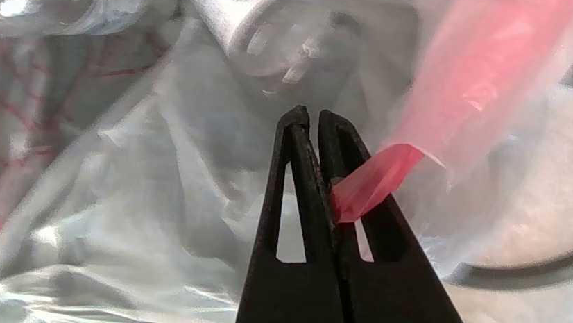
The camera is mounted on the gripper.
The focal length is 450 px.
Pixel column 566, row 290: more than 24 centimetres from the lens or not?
yes

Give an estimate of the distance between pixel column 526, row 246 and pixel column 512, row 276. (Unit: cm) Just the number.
4.5

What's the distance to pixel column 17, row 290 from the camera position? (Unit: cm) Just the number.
17.6

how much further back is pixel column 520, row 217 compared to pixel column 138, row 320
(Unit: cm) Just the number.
25.9

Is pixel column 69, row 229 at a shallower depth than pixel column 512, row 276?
yes

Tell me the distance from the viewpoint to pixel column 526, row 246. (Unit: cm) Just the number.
46.7

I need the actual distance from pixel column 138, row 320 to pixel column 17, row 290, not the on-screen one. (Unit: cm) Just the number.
4.9

